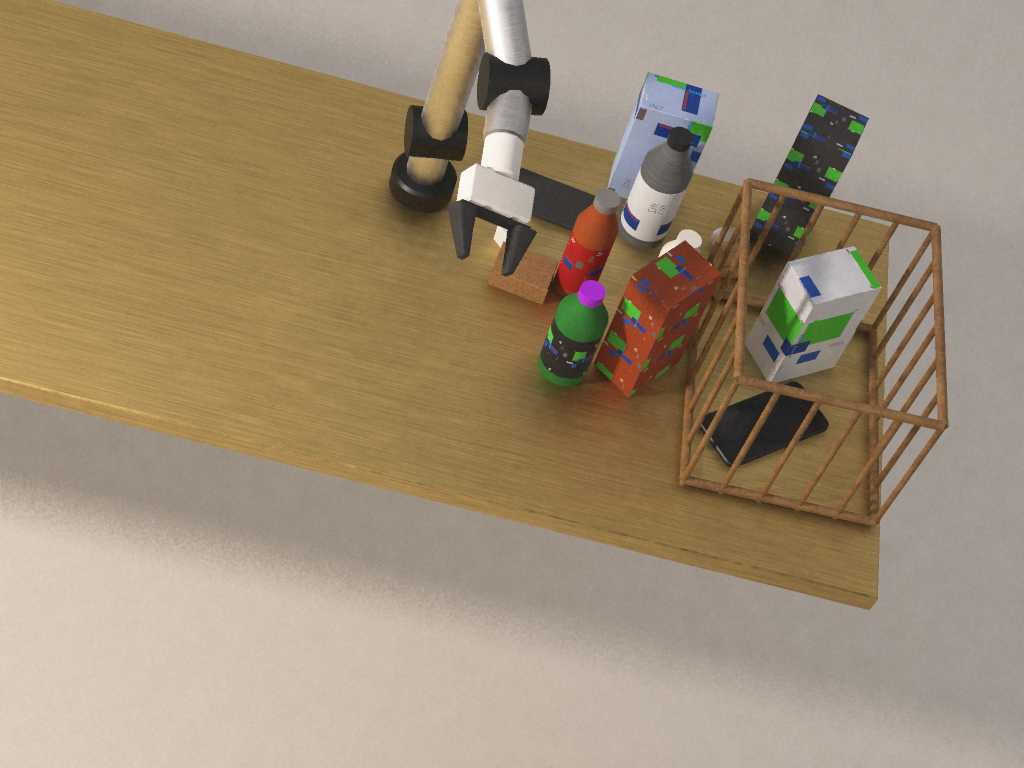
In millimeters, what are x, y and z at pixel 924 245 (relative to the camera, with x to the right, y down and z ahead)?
(500, -168, 2281)

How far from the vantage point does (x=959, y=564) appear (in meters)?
3.27

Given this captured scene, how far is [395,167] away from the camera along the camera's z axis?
2364mm

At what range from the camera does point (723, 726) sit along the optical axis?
2.98 m

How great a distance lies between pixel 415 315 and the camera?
2277mm

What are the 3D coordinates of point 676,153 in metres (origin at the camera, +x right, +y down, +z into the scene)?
(0.202, -0.283, 2.307)

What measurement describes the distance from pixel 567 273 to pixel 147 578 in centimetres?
97.1

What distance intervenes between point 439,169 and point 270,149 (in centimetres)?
22.2

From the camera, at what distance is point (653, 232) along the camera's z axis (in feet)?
7.87

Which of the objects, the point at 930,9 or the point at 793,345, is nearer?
the point at 793,345

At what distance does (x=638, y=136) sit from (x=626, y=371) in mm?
323

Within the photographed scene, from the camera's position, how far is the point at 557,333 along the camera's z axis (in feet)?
7.23

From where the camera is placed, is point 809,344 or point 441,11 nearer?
point 809,344

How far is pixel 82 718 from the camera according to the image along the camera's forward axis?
2753 mm

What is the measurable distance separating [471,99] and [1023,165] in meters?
1.17

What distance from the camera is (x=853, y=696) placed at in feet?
10.06

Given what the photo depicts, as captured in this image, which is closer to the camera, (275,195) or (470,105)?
(275,195)
